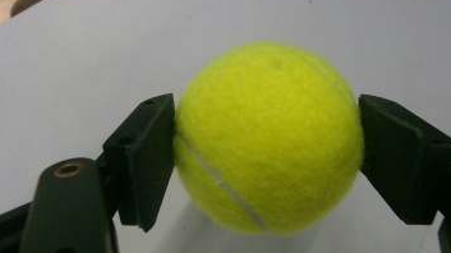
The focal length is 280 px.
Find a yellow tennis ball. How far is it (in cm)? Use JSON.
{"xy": [268, 138], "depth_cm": 6.5}
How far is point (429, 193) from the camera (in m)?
0.078
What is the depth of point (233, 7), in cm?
22.5
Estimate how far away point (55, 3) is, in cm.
20.3
